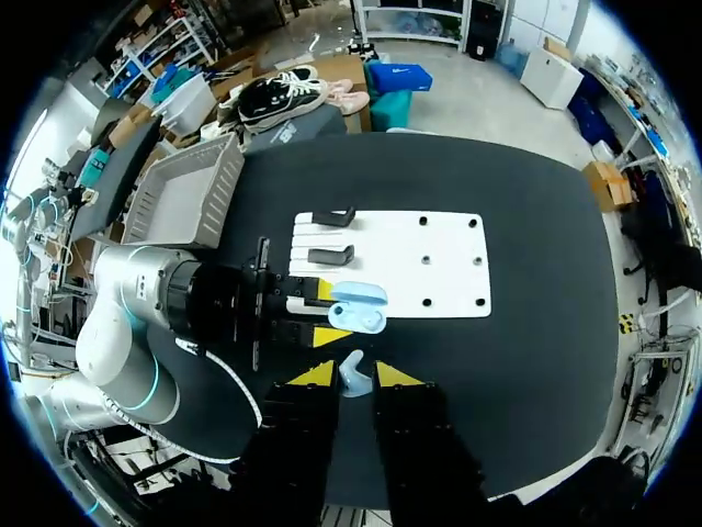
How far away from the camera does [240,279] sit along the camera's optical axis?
20.6 cm

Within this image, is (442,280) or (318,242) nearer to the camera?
(442,280)

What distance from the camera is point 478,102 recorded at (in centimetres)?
130.3

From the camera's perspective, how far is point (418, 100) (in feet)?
4.416

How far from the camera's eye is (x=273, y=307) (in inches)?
13.34

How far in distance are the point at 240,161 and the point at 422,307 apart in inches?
18.03

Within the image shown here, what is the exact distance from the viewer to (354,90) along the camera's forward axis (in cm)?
78.9

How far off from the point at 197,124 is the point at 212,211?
4.527ft

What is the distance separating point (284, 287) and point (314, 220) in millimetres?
150

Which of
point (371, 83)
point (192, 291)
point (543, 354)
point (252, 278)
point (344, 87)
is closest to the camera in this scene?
point (192, 291)

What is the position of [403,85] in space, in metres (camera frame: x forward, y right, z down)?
(0.937, 0.261, -1.052)

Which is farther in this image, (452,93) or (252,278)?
(452,93)

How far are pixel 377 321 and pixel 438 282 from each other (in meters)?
0.156

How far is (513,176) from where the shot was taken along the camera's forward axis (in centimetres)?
33.9

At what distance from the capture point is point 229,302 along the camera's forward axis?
19.1 centimetres

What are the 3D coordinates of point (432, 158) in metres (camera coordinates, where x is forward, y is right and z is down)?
(0.365, 0.139, -0.212)

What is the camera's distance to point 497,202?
0.332m
